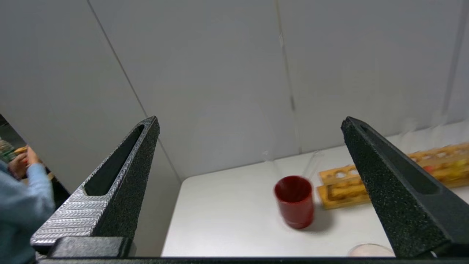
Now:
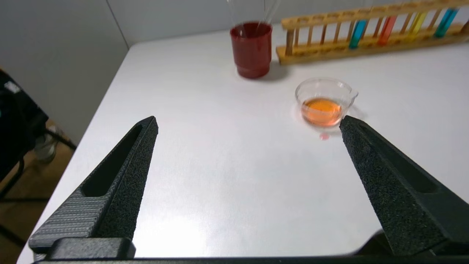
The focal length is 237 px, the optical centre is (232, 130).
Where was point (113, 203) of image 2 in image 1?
on the gripper
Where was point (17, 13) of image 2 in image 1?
[95, 164]
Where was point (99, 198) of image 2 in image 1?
on the gripper
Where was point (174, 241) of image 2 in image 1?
out of view
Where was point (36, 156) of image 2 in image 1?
hidden
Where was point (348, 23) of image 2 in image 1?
hidden
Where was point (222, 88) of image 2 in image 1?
[270, 240]
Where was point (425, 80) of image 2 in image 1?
out of view
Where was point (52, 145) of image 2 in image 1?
hidden
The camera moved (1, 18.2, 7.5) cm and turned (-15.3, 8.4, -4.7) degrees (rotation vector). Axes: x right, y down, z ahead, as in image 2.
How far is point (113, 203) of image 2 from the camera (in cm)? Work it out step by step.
Same point in image 1: it moves with the camera, so can't triangulate
Estimated depth ≈ 7.5 cm
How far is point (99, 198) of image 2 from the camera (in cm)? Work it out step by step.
Same point in image 1: it moves with the camera, so can't triangulate
Estimated depth ≈ 7.4 cm
